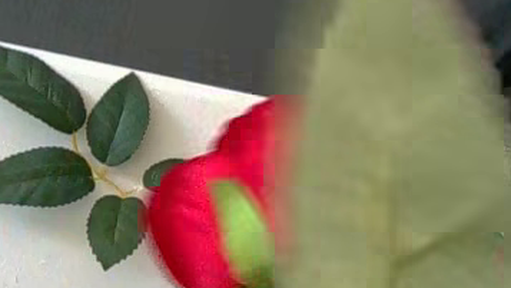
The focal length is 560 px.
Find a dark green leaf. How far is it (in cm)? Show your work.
Position in the image: (122, 119)
Edge pixels: (95, 155), (144, 89)
Span in the image = sqrt((144 - 95)^2 + (155 - 89)^2) = 82 px
Real span ≈ 4.7 cm
Distance from the camera = focal length * real span / span in the image = 560 * 4.7 / 82 = 32.1 cm
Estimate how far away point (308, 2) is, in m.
1.389
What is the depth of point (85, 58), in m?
1.113
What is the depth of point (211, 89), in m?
0.353
